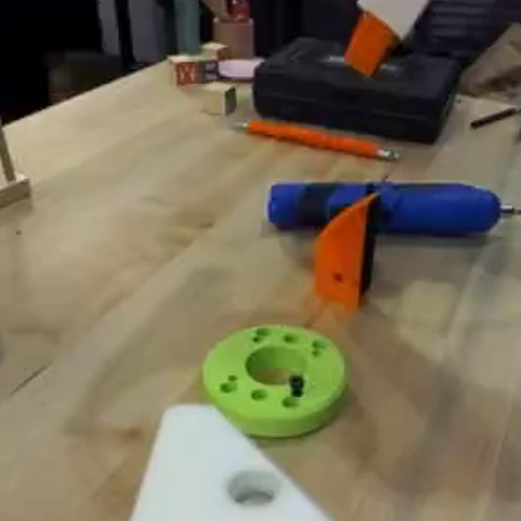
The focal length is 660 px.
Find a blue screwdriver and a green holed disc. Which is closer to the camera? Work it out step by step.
Blue screwdriver: pixel (427, 208), depth ≈ 56.9 cm
Green holed disc: pixel (274, 368), depth ≈ 42.6 cm
Depths: 42.6 < 56.9
Closer: green holed disc
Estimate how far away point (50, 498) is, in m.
0.34
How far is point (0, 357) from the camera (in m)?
0.43
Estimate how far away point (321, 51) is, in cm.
85.4
